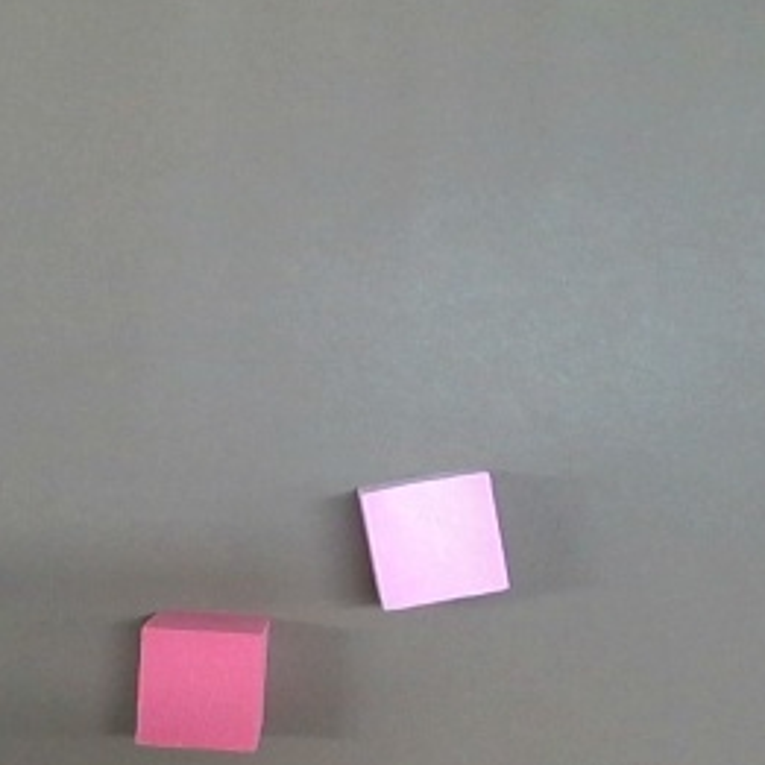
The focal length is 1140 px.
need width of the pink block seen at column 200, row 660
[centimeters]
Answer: 6.2
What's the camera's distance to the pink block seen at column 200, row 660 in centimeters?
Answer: 55.9
